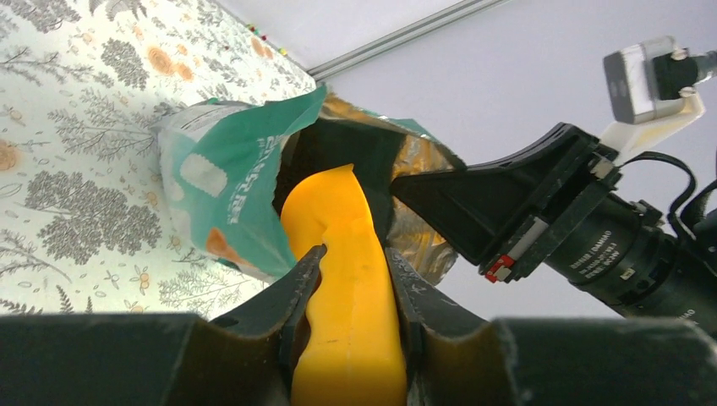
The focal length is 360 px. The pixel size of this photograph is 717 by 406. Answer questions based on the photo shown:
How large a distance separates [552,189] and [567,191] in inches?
0.48

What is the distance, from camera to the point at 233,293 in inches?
19.87

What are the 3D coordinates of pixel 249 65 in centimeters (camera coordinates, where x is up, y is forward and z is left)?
(27.5, 70.4, 21.5)

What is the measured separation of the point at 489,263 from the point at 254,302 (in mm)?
174

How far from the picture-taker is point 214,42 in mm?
617

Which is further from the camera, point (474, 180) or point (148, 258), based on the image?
point (148, 258)

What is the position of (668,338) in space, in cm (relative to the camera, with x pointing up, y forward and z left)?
(-1.2, 3.3, -2.8)

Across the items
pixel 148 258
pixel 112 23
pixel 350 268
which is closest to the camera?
pixel 350 268

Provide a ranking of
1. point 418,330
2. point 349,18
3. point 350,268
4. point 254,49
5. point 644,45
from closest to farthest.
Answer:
point 418,330 < point 350,268 < point 644,45 < point 254,49 < point 349,18

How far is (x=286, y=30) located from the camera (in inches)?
32.29

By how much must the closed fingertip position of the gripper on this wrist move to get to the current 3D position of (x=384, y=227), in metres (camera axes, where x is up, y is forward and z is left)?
(0.004, 0.111, -0.019)

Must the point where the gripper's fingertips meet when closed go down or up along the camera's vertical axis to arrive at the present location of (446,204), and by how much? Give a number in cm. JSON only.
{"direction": "up", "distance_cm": 2.0}

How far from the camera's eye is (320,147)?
0.248 metres

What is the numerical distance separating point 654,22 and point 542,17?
8.24 inches

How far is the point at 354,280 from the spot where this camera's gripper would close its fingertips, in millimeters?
47

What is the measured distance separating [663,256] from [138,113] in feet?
1.705

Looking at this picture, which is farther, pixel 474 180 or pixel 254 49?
pixel 254 49

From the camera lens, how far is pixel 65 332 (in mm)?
33

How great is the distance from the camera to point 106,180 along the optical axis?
0.380 meters

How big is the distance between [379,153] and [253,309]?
18.0 cm

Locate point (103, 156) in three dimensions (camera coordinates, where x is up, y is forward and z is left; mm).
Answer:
(54, 384, 274)

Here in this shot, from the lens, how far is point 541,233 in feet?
0.684

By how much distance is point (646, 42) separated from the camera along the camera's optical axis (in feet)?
0.608

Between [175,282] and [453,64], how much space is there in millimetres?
771

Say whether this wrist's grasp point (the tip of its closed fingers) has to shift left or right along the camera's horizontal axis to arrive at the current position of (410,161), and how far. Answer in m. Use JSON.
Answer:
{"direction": "right", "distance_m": 0.037}

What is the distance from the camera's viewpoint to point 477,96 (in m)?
0.857

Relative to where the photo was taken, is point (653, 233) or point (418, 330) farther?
point (653, 233)
